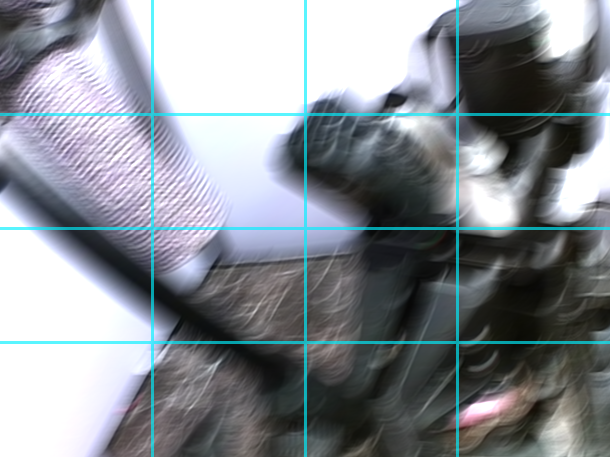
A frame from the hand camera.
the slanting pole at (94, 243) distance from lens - 70 millimeters.
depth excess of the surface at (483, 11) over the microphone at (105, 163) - 33 millimeters.
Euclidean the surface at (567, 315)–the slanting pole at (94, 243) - 621 millimeters.
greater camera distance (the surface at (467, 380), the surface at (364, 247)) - The surface at (364, 247).
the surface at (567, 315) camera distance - 480 millimeters.
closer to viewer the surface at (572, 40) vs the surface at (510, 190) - The surface at (510, 190).
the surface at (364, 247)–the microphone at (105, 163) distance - 118 millimeters.
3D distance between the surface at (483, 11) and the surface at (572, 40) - 186 millimeters.
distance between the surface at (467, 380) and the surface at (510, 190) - 89 millimeters.
